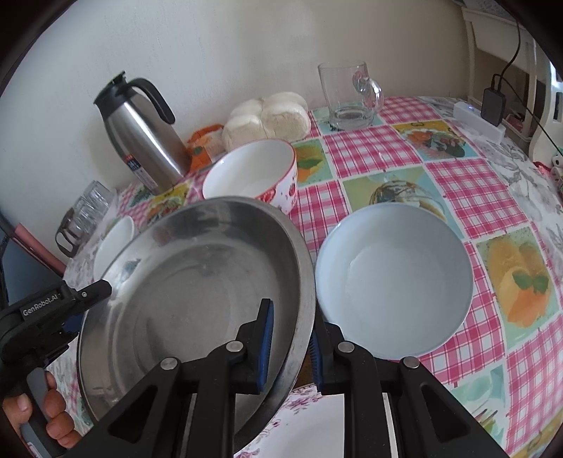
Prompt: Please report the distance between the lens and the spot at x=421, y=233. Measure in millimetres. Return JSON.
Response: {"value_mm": 145}

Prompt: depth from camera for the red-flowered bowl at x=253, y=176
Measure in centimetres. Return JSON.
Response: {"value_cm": 28.5}

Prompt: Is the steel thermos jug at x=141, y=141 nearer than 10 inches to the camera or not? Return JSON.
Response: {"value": false}

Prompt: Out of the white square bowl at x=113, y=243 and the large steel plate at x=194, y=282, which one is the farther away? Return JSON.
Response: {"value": "white square bowl"}

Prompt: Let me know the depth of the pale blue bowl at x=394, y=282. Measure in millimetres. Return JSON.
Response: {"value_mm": 150}

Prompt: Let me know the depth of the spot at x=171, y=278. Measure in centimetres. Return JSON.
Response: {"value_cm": 19.5}

